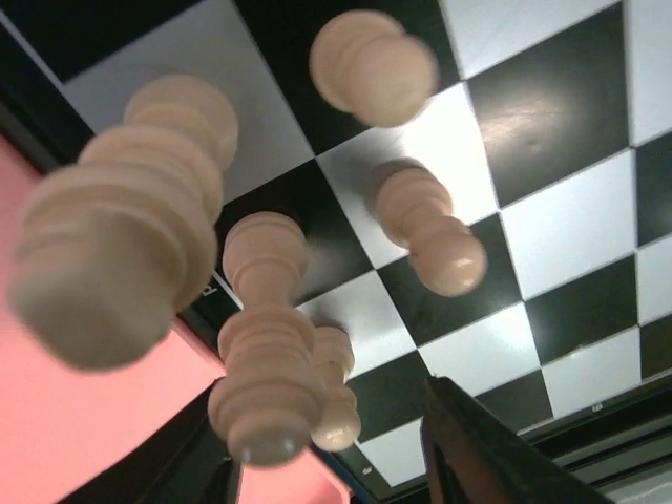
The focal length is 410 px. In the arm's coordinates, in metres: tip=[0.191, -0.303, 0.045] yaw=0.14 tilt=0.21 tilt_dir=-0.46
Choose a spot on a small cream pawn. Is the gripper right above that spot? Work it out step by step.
Small cream pawn: at (414, 205)
Spot straight below the gripper: (335, 402)
Offset right in the picture ≈ 0.017 m
Offset up in the picture ≈ 0.046 m
Picture right, in the arm's axes = (cos(yaw), sin(yaw)) = (cos(0.14), sin(0.14)) = (0.990, 0.140)
Picture up, in the arm's axes = (-sin(yaw), cos(yaw)) = (-0.140, 0.990)
Move = offset right * picture right + offset up * picture up = 0.017 * (0.990, 0.140) + 0.046 * (-0.140, 0.990) = (0.010, 0.048) m
Goal = tip + move = (0.191, -0.303) + (0.010, 0.048) = (0.201, -0.255) m
Distance to move = sqrt(0.010^2 + 0.048^2) = 0.049 m
Lined up (within 0.02 m)? 0.049 >= 0.02, so no
